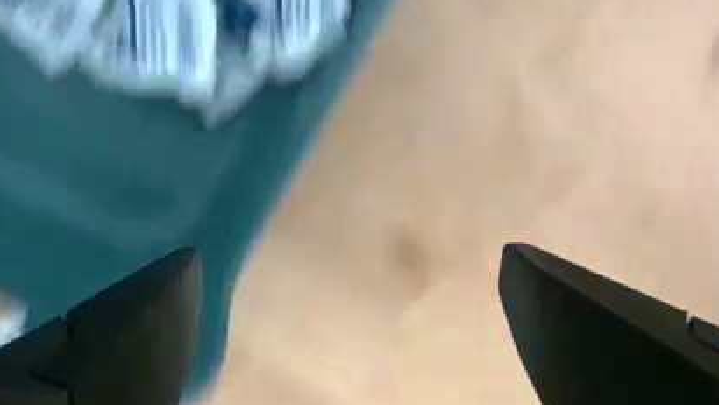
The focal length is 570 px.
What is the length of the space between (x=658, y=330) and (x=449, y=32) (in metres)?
0.14

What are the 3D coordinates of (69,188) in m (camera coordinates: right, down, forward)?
(-0.101, -0.005, 0.187)

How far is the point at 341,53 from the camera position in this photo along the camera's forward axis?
18.7 centimetres

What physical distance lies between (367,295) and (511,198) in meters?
0.07

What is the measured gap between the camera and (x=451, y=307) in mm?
233

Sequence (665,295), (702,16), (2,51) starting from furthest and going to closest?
(665,295) → (702,16) → (2,51)

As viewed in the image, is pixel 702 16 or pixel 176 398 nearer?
pixel 176 398

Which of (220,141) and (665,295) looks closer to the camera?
(220,141)

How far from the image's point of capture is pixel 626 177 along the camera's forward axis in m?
0.22

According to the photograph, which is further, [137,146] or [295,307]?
[295,307]

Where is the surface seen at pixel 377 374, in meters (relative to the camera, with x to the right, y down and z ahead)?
(0.007, 0.070, 0.239)

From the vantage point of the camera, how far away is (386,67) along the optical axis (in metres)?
0.19

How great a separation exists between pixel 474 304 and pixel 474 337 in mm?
15

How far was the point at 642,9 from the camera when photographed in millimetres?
200

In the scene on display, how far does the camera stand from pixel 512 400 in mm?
255

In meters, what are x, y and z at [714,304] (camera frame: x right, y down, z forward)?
(0.144, 0.041, 0.253)

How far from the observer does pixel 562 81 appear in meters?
0.20

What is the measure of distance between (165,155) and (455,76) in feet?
0.34

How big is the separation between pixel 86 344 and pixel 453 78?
0.16 meters

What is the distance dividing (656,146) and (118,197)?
0.645ft

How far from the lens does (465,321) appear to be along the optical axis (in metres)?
0.24

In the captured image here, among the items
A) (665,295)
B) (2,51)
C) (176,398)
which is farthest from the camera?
(665,295)

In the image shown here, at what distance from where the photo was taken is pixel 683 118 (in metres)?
0.22
